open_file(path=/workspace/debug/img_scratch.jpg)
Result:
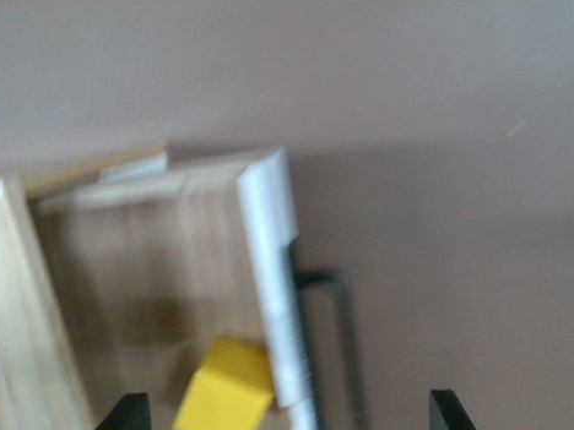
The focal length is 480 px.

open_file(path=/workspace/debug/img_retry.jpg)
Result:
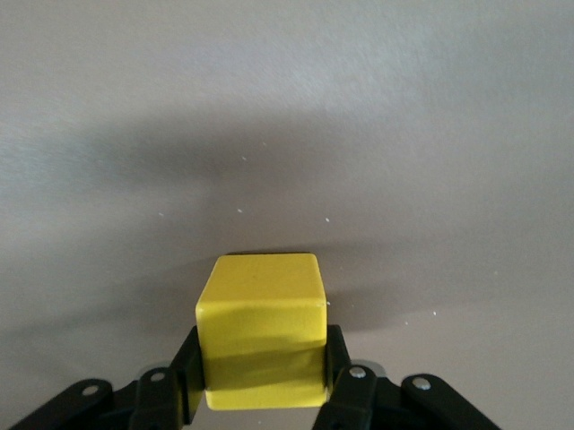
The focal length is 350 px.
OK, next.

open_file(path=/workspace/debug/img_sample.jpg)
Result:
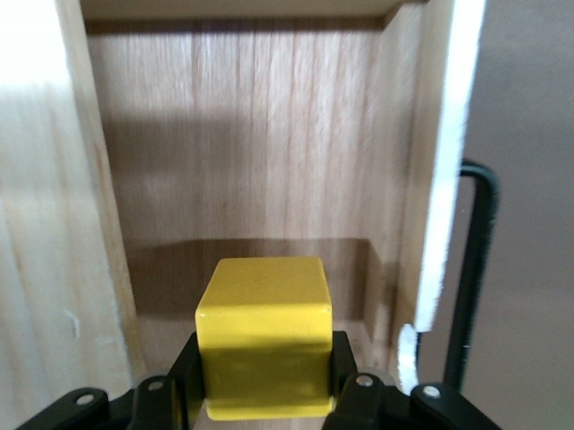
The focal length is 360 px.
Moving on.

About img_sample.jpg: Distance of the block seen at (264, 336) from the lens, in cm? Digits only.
13.2
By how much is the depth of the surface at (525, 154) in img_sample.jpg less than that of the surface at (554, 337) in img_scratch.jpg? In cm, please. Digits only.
12.8
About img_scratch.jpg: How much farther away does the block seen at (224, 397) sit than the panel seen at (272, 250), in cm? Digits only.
7.0
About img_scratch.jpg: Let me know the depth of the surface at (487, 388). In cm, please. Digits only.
46.0
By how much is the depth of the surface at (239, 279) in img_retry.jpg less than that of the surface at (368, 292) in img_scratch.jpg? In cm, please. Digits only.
30.5
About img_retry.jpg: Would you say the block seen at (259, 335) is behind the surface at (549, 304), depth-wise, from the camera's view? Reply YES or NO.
NO.
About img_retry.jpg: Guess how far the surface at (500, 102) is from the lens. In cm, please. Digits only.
16.7
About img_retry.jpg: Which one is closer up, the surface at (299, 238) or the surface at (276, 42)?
surface at (276, 42)
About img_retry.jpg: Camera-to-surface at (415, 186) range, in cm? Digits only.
17.7
